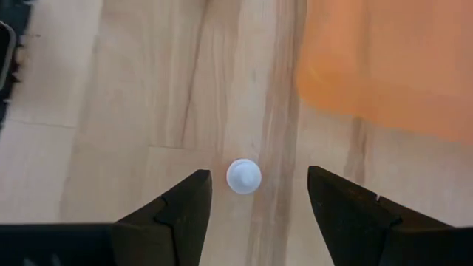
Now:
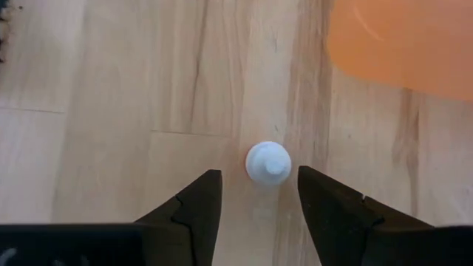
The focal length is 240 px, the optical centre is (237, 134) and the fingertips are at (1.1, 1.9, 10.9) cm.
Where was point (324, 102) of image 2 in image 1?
[292, 126]
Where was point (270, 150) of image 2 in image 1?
[246, 166]
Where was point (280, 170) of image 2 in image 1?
[254, 182]
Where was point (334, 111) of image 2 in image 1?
[300, 134]
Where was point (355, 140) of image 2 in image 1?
[316, 158]
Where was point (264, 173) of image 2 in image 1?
[241, 184]
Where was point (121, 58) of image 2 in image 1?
[125, 84]
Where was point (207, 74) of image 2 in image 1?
[197, 99]
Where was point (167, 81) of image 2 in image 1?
[163, 104]
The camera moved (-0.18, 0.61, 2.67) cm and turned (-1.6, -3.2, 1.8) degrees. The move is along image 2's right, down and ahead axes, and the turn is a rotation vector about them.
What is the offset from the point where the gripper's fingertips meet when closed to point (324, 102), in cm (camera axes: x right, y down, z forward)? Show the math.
Same point in image 1: (292, 126)
Lens distortion: small
Without the rotation = (292, 126) rotated by (1.6, 3.2, -1.8) degrees = (306, 117)
Shift in x = 306 - 324 = -18 px
Pixels from centre = 306 - 237 = 69 px
Depth = (focal length × move right - pixels from centre × move ahead) / shift = (240 × (-0.18) - 69 × 2.67) / (-18) = (-43.2 - 184.23) / (-18) = -227.43 / (-18) = 12.6 cm
Right of the camera = (x - centre x) × depth / focal length = (324 - 237) × 12.6 / 240 = 4.6 cm
Down from the camera = (y - centre y) × depth / focal length = (102 - 134) × 12.6 / 240 = -1.7 cm
Offset = (right, down, depth) - fingertips = (4.6, -1.7, 12.6) - (1.1, 1.9, 10.9) = (3.5, -3.6, 1.7) cm
Is that point where the fingertips would close? no
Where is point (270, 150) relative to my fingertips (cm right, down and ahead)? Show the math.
Same point in image 1: (246, 166)
Lens distortion: small
Without the rotation = (246, 166) rotated by (1.6, 3.2, -1.8) degrees = (260, 159)
Shift in x = 260 - 270 = -10 px
Pixels from centre = 260 - 237 = 23 px
Depth = (focal length × move right - pixels from centre × move ahead) / shift = (240 × (-0.18) - 23 × 2.67) / (-10) = (-43.2 - 61.41) / (-10) = -104.61 / (-10) = 10.5 cm
Right of the camera = (x - centre x) × depth / focal length = (270 - 237) × 10.5 / 240 = 1.4 cm
Down from the camera = (y - centre y) × depth / focal length = (150 - 134) × 10.5 / 240 = 0.7 cm
Offset = (right, down, depth) - fingertips = (1.4, 0.7, 10.5) - (1.1, 1.9, 10.9) = (0.3, -1.2, -0.4) cm
Is that point where the fingertips would close? maybe
